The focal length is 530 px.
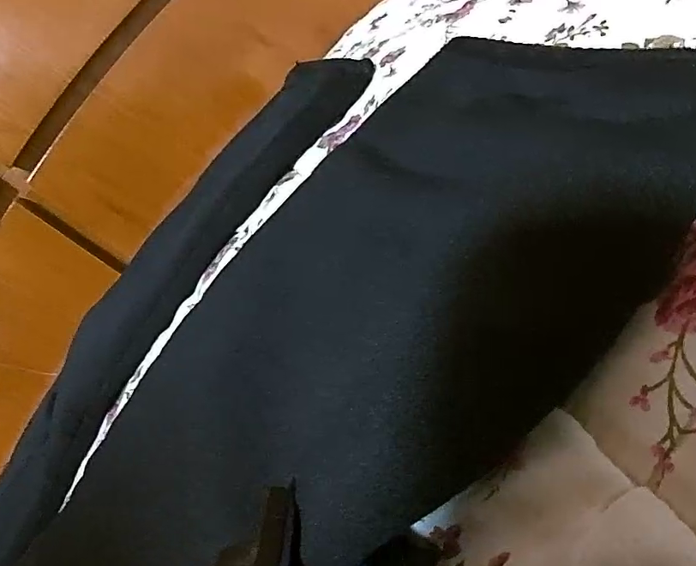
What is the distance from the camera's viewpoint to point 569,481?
0.287 feet

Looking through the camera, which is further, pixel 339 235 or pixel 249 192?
pixel 249 192

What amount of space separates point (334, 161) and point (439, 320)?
11.3cm

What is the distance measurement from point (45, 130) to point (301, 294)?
0.367 meters

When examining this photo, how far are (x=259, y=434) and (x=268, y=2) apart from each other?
0.423m

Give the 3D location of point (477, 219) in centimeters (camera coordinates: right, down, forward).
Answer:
(3.2, -1.6, 13.0)

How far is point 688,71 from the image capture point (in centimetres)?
11.7

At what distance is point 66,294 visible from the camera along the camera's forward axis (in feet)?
1.511

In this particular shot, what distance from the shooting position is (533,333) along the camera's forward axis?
10.5cm

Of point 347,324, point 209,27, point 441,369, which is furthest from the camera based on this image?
point 209,27

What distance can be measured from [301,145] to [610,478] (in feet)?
0.776

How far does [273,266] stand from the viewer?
196 mm

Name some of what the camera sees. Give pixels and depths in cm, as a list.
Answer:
- black knit pants (413,298): 12.8 cm

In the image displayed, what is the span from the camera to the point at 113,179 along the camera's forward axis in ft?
1.450

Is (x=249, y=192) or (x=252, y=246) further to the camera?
(x=249, y=192)

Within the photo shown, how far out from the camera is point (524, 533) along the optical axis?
0.288ft

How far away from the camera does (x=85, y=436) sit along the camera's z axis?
276mm

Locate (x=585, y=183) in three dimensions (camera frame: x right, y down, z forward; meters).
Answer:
(0.056, -0.025, 0.115)
